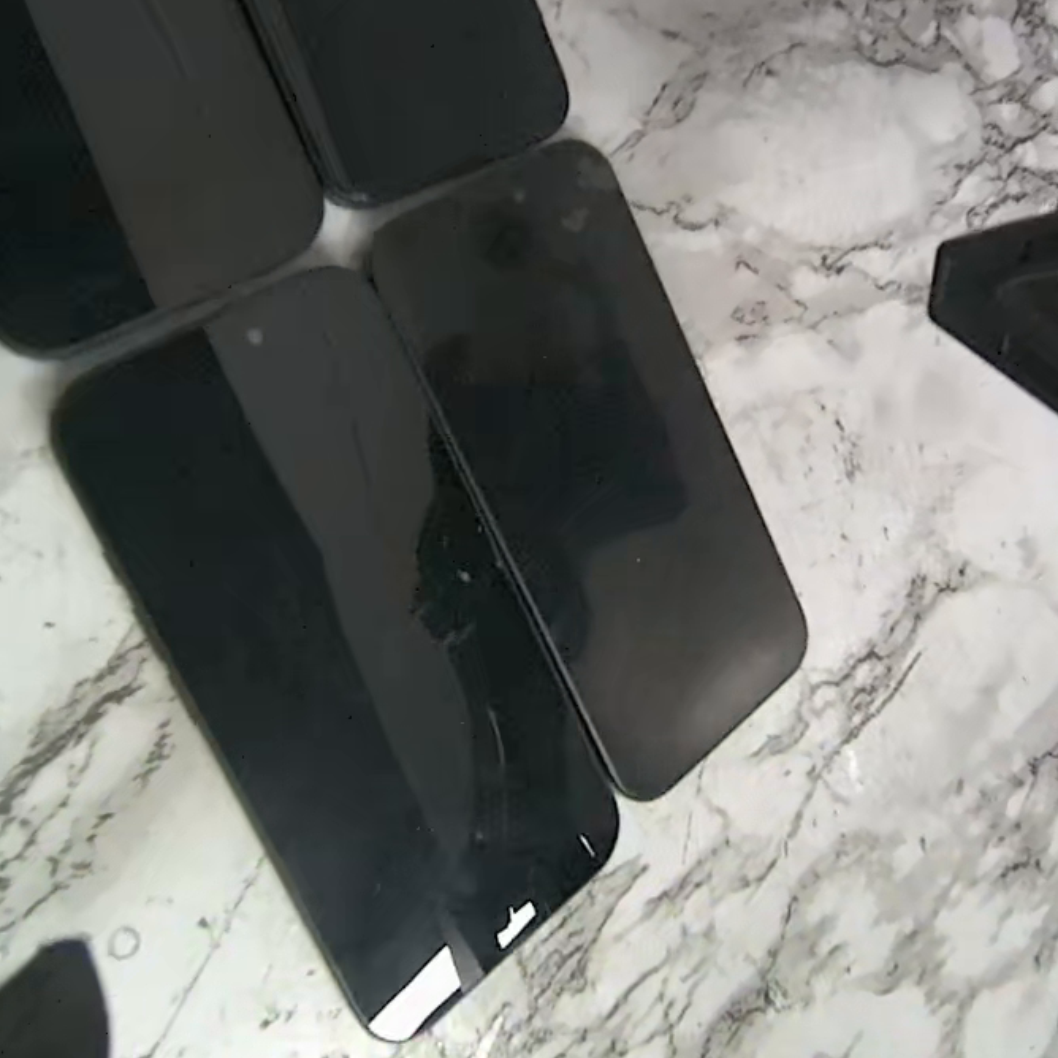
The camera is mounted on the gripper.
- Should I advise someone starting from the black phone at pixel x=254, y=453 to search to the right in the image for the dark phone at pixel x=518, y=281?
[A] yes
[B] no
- A
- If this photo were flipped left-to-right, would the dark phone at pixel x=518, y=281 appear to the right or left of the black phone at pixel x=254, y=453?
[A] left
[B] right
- A
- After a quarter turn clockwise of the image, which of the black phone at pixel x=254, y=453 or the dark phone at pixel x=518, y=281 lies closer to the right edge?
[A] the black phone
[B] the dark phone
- B
